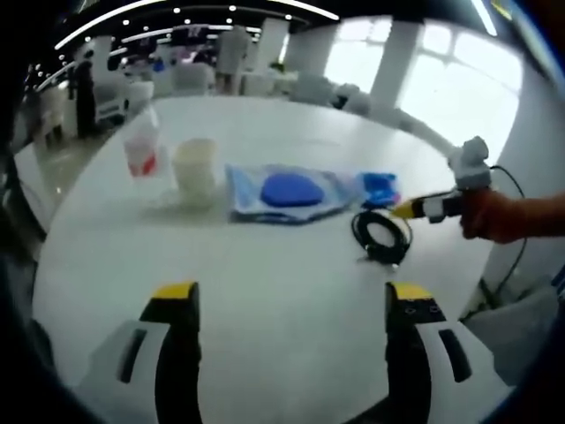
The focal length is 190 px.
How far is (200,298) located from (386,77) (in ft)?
10.736

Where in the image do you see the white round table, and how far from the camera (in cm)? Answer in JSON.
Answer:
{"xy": [291, 291], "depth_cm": 19.3}

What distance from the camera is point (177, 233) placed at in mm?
210

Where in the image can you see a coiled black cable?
[380,235]

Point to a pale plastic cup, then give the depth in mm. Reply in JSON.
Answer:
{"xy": [194, 170], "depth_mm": 206}

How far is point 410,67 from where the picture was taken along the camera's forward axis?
1.680m

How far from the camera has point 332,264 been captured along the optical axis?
0.764ft

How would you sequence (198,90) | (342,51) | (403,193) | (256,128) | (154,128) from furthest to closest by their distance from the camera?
(342,51) > (198,90) > (256,128) > (403,193) > (154,128)

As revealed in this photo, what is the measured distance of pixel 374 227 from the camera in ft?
1.009

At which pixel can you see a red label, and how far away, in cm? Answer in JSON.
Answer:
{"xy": [148, 164], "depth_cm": 17.7}

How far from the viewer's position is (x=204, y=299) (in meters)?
0.162

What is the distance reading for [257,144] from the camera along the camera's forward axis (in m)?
0.441

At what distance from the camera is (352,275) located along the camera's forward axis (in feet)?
0.740

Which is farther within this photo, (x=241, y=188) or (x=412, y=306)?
(x=241, y=188)

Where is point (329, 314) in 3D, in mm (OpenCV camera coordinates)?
(44, 118, 181)

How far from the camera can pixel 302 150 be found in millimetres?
468

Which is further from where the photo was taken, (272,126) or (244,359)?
(272,126)

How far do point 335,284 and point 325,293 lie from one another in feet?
0.065

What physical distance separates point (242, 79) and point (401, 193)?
2842 millimetres

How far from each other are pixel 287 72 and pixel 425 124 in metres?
2.450

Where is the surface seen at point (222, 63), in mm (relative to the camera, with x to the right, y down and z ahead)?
(-874, -1864, 1776)

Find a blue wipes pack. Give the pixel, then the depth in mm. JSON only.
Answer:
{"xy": [380, 188], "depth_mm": 378}
